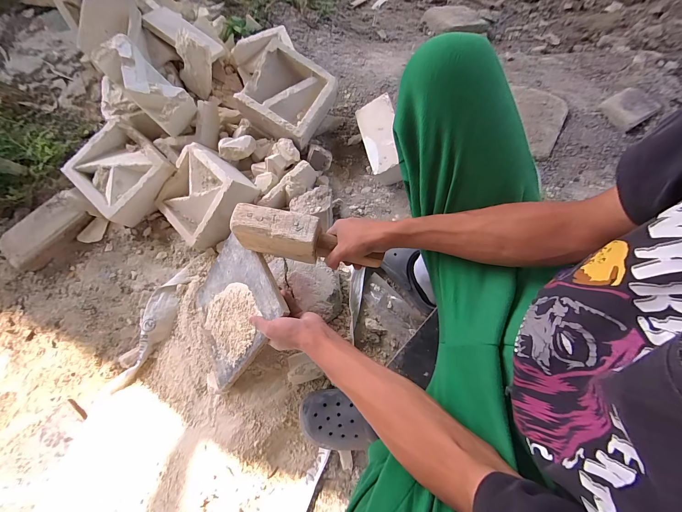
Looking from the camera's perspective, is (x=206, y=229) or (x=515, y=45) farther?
(x=515, y=45)

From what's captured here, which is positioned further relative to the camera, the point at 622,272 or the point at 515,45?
the point at 515,45

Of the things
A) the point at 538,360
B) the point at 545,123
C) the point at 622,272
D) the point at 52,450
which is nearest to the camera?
the point at 622,272

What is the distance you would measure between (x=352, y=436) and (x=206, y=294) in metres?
0.427

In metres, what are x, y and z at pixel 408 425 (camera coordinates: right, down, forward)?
(0.078, 0.196, 0.332)

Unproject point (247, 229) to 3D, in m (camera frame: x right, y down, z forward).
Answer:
(-0.147, -0.042, 0.453)

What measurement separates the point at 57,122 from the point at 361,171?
921mm

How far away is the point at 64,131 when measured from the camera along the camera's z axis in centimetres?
85.5

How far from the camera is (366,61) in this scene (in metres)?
0.931

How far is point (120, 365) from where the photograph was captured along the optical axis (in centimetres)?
68.1

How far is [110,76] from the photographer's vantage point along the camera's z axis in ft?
2.291

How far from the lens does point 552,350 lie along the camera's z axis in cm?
28.0

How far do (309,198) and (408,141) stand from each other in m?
0.352

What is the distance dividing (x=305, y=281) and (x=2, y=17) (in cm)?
144.7

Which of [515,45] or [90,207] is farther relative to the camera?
[515,45]

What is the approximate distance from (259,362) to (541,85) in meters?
1.125

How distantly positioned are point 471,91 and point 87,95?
1184mm

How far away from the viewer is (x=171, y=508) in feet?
1.896

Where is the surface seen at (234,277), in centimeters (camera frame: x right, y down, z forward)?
(-21.4, 4.4, 57.7)

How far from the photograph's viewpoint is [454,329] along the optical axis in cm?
40.8

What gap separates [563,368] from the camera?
0.279m

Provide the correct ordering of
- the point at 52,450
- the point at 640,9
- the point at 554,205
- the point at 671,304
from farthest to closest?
the point at 640,9, the point at 52,450, the point at 554,205, the point at 671,304

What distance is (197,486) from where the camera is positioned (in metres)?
0.572
